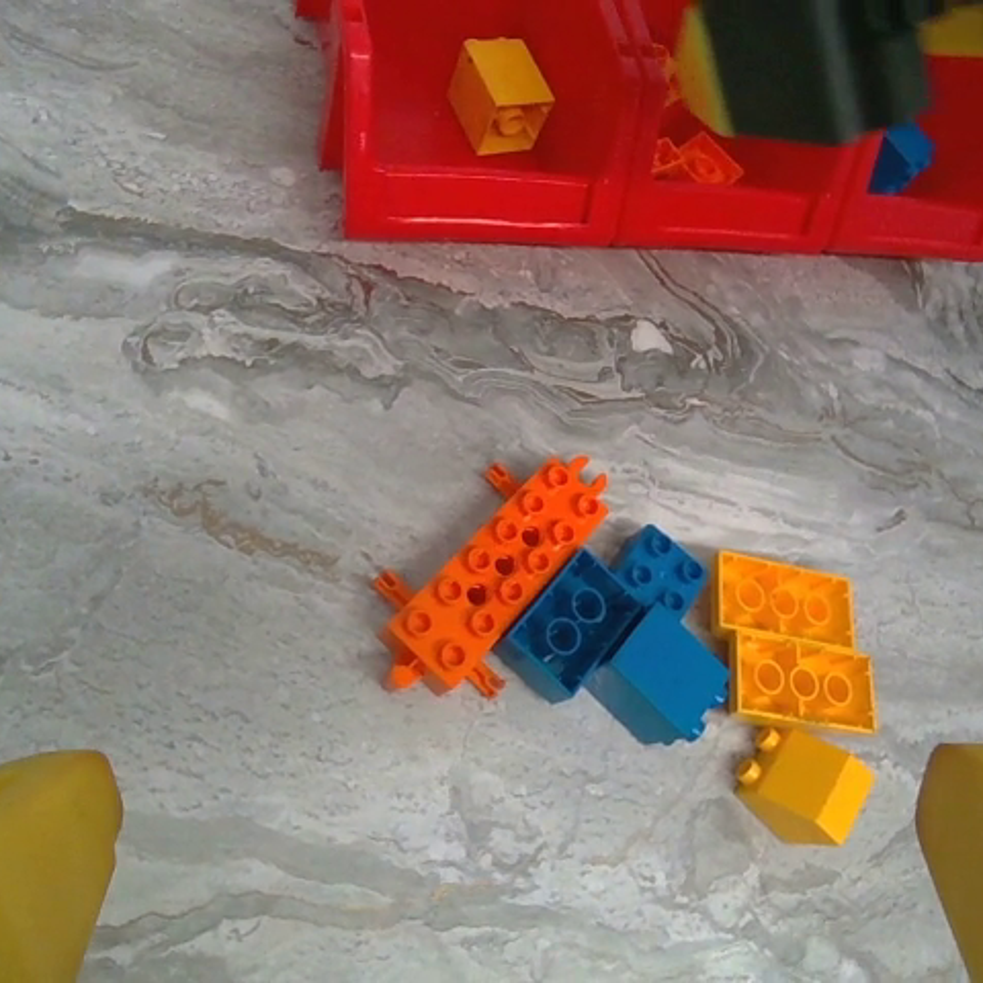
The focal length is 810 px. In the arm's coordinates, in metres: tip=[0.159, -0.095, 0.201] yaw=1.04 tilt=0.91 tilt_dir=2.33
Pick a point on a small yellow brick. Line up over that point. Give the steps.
Small yellow brick: at (805, 785)
Spot straight below the gripper: (317, 825)
Offset right in the picture ≈ 0.173 m
Offset up in the picture ≈ 0.014 m
Picture right, in the arm's axes = (cos(yaw), sin(yaw)) = (cos(1.04), sin(1.04)) = (0.506, 0.862)
Picture up, in the arm's axes = (-sin(yaw), cos(yaw)) = (-0.862, 0.506)
Move = offset right · picture right + offset up · picture up = 0.173 · (0.506, 0.862) + 0.014 · (-0.862, 0.506) = (0.075, 0.156) m
Target = tip + move = (0.159, -0.095) + (0.075, 0.156) = (0.234, 0.061) m
Distance to move = √(0.075² + 0.156²) = 0.173 m
Lined up already (within 0.02 m)? 0.173 ≥ 0.02, so no
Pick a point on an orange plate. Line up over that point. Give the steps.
Orange plate: at (498, 574)
Spot straight below the gripper: (317, 825)
Offset right in the picture ≈ 0.055 m
Offset up in the picture ≈ 0.086 m
Picture right, in the arm's axes = (cos(yaw), sin(yaw)) = (cos(1.04), sin(1.04)) = (0.506, 0.862)
Picture up, in the arm's axes = (-sin(yaw), cos(yaw)) = (-0.862, 0.506)
Move = offset right · picture right + offset up · picture up = 0.055 · (0.506, 0.862) + 0.086 · (-0.862, 0.506) = (-0.046, 0.091) m
Target = tip + move = (0.159, -0.095) + (-0.046, 0.091) = (0.113, -0.004) m
Distance to move = √((-0.046)² + 0.091²) = 0.102 m
Lined up already (within 0.02 m)? 0.102 ≥ 0.02, so no
